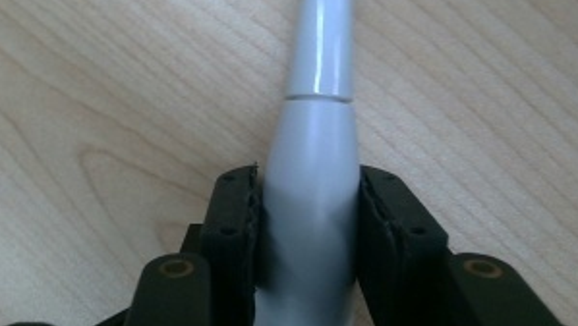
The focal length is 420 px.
The spot at <544, 99> appears at a camera distance of 11.4 cm.
Checking the spot at <354, 298> against the spot at <540, 284>, the farther from the camera turns out to be the spot at <540, 284>.
The z-distance from the camera to the spot at <190, 31> is 11.1 cm.
distance from the spot at <528, 234> to the spot at <190, 31> is roughly 10.5 cm
From the viewpoint of this photo, the spot at <528, 234> is 11.5 cm away.
